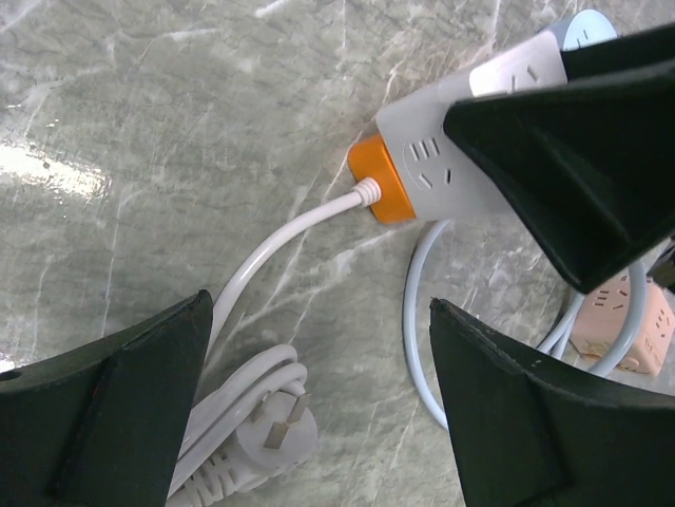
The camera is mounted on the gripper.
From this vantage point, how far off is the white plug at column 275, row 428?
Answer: 0.168 m
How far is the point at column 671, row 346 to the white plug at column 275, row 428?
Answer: 0.524 m
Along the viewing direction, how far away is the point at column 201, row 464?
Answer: 0.161 m
